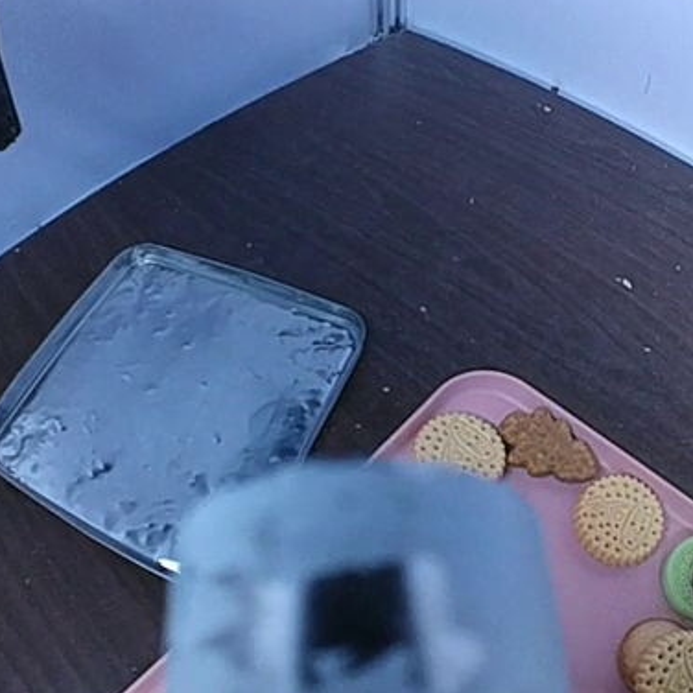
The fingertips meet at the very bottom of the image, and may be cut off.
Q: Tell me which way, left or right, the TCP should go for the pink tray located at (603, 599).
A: right
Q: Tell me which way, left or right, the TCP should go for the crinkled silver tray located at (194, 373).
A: left
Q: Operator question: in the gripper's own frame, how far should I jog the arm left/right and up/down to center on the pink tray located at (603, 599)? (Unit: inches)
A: right: 4.2 in; down: 5.3 in
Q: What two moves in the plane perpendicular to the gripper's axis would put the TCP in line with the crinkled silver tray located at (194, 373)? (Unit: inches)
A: left: 4.4 in; down: 2.6 in
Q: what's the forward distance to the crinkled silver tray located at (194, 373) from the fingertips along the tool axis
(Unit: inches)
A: 10.2 in
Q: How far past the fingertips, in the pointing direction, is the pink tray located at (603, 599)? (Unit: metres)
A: 0.143 m
